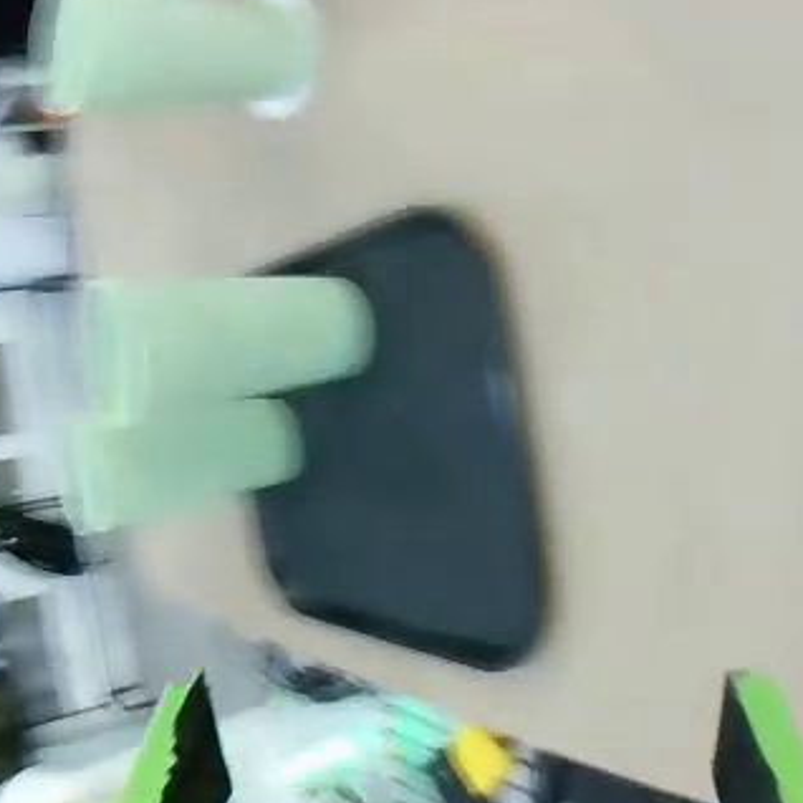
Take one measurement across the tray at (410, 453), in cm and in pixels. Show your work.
Real span ≈ 26.6 cm
Edge pixels: (365, 229), (415, 650)
Apparent span = √((415 − 365)² + (650 − 229)²) = 424 px
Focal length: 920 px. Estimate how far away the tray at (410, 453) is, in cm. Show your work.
Depth = focal length × real span / apparent span = 920 × 26.6 / 424 = 57.7 cm
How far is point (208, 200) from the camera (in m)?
0.732
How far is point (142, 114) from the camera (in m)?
0.824
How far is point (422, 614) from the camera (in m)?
0.581
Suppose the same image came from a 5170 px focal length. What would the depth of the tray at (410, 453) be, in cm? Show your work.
Depth = focal length × real span / apparent span = 5170 × 26.6 / 424 = 324.3 cm
